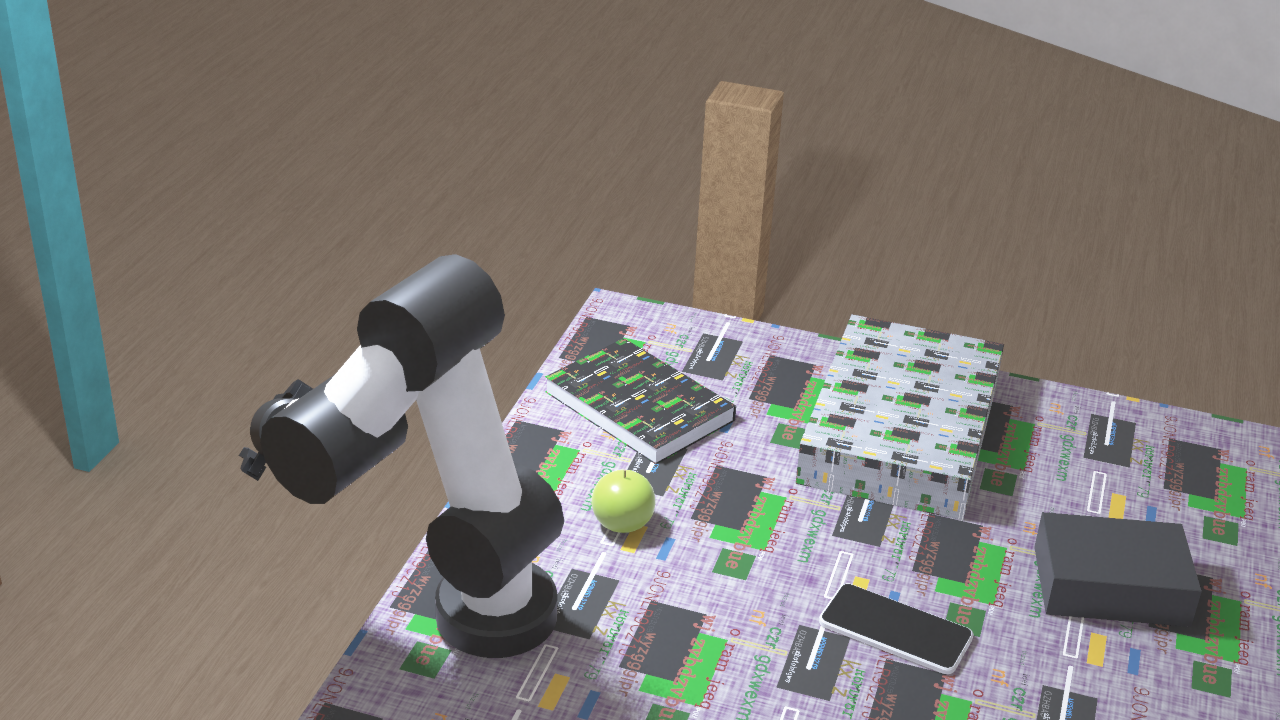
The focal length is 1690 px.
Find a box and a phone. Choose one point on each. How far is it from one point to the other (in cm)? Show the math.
Box: pixel (901, 417), depth ≈ 188.5 cm
Phone: pixel (897, 628), depth ≈ 166.7 cm
Gap across the image ≈ 20.5 cm
Depth gap = 188.5 − 166.7 = 21.8 cm
Straight-line distance = √(gap across the image² + depth gap²) = √(20.5² + 21.8²) = 29.9 cm
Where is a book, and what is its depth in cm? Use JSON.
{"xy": [640, 400], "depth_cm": 195.2}
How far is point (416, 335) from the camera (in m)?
1.464
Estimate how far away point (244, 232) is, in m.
3.573
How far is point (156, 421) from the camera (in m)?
3.000
